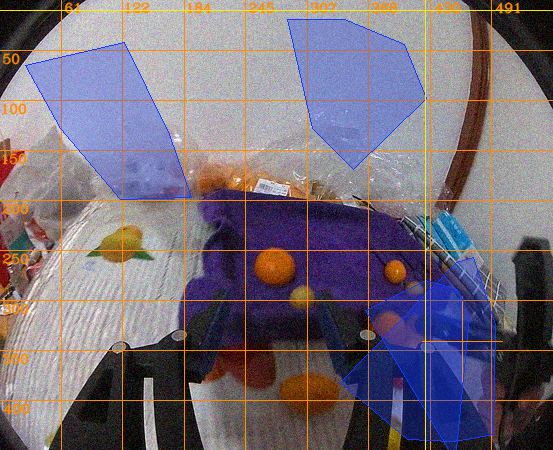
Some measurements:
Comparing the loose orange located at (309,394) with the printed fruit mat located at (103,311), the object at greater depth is the printed fruit mat.
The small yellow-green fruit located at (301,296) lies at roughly 18.9 cm from the camera.
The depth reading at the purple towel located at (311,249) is 28.6 cm.
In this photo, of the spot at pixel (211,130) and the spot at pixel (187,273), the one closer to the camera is the spot at pixel (187,273).
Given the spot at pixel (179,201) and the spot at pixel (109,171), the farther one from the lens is the spot at pixel (179,201).
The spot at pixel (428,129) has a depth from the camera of 44.3 cm.
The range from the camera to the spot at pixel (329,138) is 42.0 cm.
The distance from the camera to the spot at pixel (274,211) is 32.3 cm.
